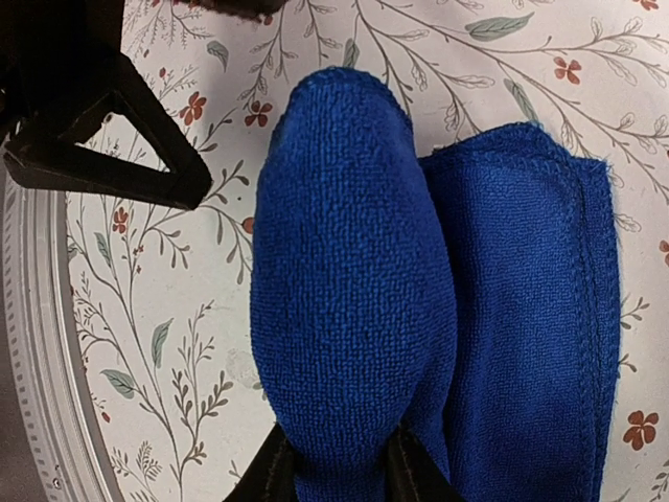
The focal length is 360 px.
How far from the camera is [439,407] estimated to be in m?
0.091

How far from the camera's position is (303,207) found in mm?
75

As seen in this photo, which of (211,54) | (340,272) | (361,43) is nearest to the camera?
(340,272)

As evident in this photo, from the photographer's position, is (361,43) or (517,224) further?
(361,43)

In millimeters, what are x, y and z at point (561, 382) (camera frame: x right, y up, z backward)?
(76, -45, -98)

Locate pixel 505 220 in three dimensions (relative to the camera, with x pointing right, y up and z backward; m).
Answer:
(0.057, 0.010, -0.111)

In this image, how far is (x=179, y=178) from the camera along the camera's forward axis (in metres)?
0.112

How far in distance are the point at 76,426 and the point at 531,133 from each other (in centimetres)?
30.8

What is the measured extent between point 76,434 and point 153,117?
0.220 meters

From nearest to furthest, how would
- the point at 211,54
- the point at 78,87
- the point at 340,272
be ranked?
the point at 340,272
the point at 78,87
the point at 211,54

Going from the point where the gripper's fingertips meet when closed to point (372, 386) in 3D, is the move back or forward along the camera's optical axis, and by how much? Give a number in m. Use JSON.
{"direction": "back", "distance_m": 0.023}

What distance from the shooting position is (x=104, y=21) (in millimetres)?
95

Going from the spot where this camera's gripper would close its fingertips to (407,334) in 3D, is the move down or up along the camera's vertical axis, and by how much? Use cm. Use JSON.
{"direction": "up", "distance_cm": 3.4}

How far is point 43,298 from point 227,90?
21.0 cm

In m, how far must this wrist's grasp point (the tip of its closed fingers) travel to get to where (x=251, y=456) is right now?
0.070

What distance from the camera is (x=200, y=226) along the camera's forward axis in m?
0.160

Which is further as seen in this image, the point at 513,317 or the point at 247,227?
the point at 247,227

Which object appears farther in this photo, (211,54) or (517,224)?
(211,54)

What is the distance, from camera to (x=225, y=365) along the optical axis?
146 millimetres

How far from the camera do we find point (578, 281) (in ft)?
0.329

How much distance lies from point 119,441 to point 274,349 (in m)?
0.172

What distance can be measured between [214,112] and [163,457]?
18.5 centimetres

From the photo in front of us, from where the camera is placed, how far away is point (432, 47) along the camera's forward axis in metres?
0.134

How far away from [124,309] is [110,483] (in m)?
0.124

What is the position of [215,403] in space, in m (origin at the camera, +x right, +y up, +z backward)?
(-0.055, -0.070, -0.145)

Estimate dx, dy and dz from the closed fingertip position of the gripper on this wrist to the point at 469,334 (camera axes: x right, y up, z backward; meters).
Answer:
(0.042, 0.024, -0.015)

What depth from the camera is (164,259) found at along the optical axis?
0.165 metres
